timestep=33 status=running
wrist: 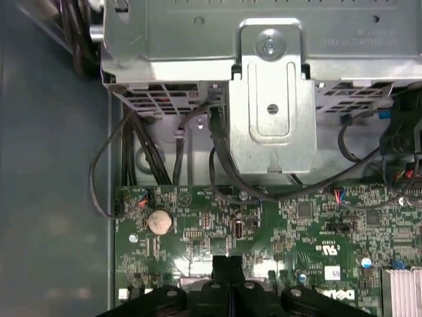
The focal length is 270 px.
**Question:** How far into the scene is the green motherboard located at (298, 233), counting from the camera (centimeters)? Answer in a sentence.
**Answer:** Looking through the camera, the green motherboard located at (298, 233) is about 22.5 centimetres away.

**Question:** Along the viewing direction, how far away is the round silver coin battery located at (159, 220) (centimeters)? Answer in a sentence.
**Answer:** Looking through the camera, the round silver coin battery located at (159, 220) is about 22.0 centimetres away.

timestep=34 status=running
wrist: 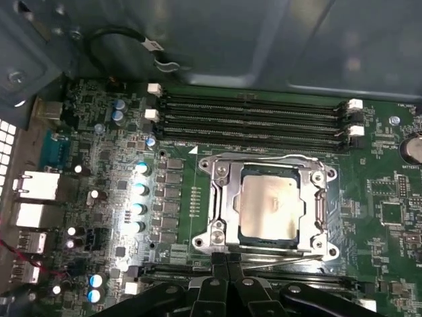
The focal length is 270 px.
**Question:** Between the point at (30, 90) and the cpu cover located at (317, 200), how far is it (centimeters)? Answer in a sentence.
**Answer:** The distance from the cpu cover located at (317, 200) to the point at (30, 90) is 19.5 centimetres.

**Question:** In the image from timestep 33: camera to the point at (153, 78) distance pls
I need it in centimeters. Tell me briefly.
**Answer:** The depth of the point at (153, 78) is 15.3 centimetres.

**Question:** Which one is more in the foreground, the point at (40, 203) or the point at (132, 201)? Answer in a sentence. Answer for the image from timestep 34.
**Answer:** Of the point at (40, 203) and the point at (132, 201), nearest the camera position is the point at (40, 203).

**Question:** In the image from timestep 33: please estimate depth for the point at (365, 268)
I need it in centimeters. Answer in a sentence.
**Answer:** The point at (365, 268) lies at roughly 22.0 centimetres from the camera.

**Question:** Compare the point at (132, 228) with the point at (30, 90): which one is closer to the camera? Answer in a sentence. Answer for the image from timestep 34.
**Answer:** In the depth comparison of the point at (132, 228) and the point at (30, 90), the closer one is the point at (30, 90).

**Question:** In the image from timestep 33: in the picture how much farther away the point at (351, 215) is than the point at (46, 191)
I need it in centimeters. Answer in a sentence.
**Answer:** The additional distance from the camera to the point at (351, 215), beyond the point at (46, 191), is 9.0 centimetres.

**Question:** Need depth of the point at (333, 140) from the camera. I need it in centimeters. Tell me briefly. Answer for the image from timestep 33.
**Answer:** The point at (333, 140) sits 24.3 centimetres from the camera.

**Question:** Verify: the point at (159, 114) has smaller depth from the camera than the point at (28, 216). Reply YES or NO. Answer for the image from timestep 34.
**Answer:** NO

